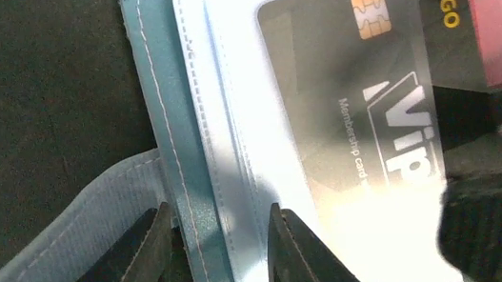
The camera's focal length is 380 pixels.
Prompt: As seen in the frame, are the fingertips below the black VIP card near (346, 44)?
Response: Yes.

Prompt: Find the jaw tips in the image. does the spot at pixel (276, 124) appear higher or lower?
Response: In the image, the spot at pixel (276, 124) appears higher than the jaw tips.

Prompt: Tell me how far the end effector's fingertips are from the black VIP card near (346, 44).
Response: 56 millimeters, roughly.

